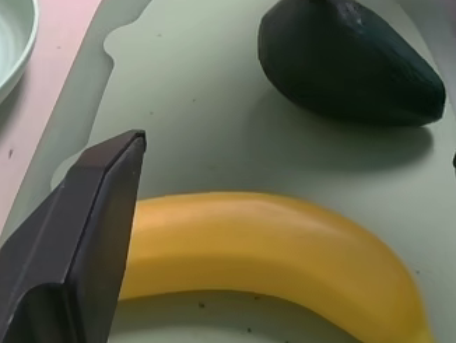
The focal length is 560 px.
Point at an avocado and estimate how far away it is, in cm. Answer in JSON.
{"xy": [336, 60], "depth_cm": 26.3}
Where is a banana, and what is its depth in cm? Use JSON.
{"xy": [290, 249], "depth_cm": 20.0}
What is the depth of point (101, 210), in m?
0.094
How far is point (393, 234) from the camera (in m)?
0.239
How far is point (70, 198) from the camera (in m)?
0.095
